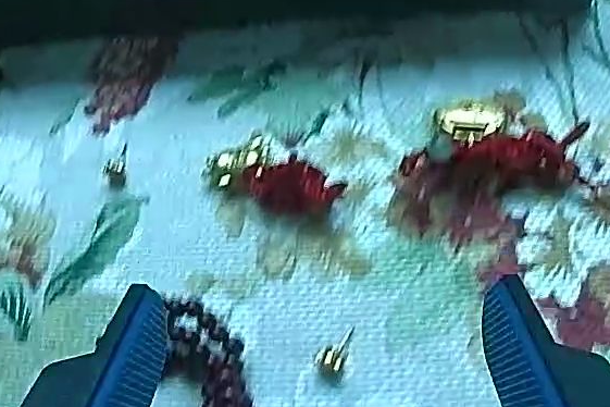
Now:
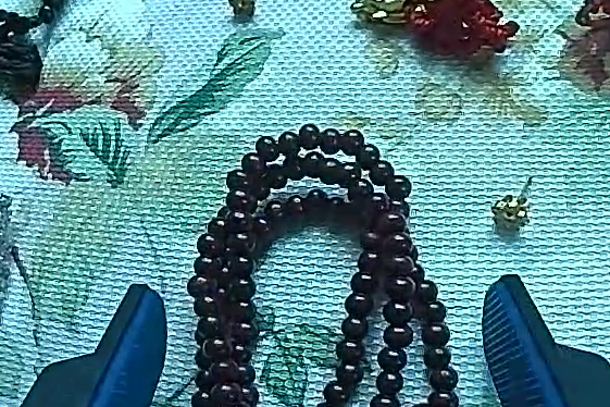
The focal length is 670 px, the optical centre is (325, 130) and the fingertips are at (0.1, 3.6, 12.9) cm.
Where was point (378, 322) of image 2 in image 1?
out of view
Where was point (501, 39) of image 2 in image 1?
[330, 198]
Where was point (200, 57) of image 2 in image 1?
[83, 223]
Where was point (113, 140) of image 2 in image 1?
[18, 300]
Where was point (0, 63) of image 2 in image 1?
out of view
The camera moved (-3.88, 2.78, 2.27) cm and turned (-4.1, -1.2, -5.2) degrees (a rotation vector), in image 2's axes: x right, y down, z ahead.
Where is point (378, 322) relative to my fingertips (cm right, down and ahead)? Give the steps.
In image 1: out of view, so can't triangulate
Depth by eye ≈ 13.0 cm
Right of the camera = (x - centre x) × depth / focal length = (378 - 325) × 13.0 / 670 = 1.0 cm
Down from the camera = (y - centre y) × depth / focal length = (322 - 130) × 13.0 / 670 = 3.7 cm
Offset = (right, down, depth) - fingertips = (1.0, 3.7, 13.0) - (0.1, 3.6, 12.9) = (0.9, 0.1, 0.1) cm
Between the fingers? yes
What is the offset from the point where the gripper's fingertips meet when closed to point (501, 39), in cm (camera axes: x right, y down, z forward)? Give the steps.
In image 1: (330, 198)
Lens distortion: small
Without the rotation = (330, 198) rotated by (4.1, 1.2, 5.2) degrees = (340, 151)
Parallax in x = 340 - 501 = -161 px
Pixels from centre = 340 - 325 = 15 px
Depth = (focal length × move right - pixels from centre × move ahead) / parallax = (670 × (-3.88) - 15 × 2.27) / (-161) = (-2599.6 - 34.05) / (-161) = -2633.65 / (-161) = 16.4 cm
Right of the camera = (x - centre x) × depth / focal length = (501 - 325) × 16.4 / 670 = 4.3 cm
Down from the camera = (y - centre y) × depth / focal length = (39 - 130) × 16.4 / 670 = -2.2 cm
Offset = (right, down, depth) - fingertips = (4.3, -2.2, 16.4) - (0.1, 3.6, 12.9) = (4.2, -5.8, 3.5) cm
Between the fingers? no
